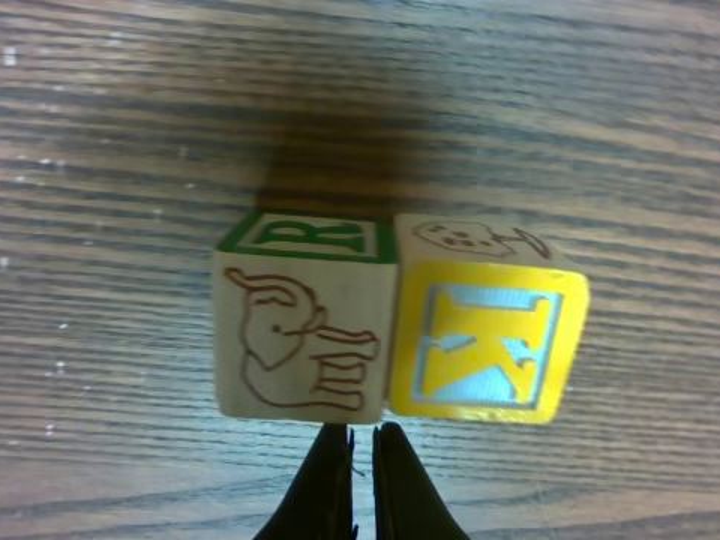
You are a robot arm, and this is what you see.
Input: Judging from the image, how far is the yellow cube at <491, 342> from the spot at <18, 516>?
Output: 13.6 cm
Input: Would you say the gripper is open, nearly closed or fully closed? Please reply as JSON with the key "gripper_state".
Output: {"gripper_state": "nearly closed"}
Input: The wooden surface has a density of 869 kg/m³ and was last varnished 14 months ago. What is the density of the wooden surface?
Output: 869 kg/m³
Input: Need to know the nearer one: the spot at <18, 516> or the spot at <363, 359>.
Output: The spot at <363, 359>
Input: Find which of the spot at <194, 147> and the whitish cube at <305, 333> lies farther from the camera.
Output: The spot at <194, 147>
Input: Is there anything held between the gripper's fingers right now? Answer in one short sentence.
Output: No, there is nothing held between the fingers.
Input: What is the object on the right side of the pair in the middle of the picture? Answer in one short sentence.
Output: It is a toy alphabet block with a yellow letter K on its face.
